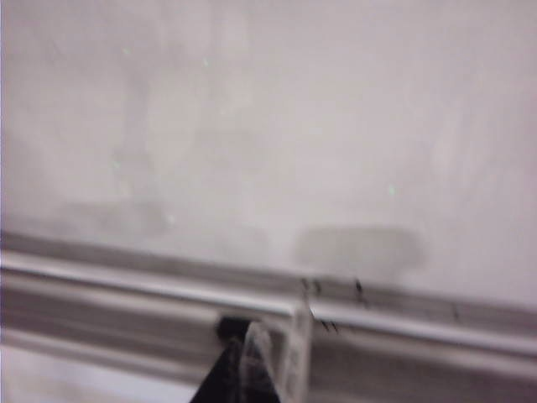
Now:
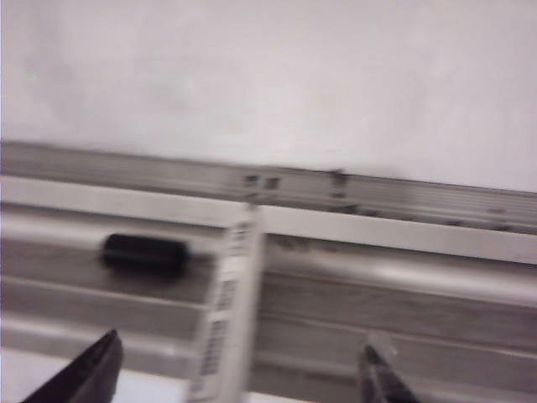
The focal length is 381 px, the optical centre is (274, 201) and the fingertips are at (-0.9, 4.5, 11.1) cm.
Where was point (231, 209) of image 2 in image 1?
[291, 299]
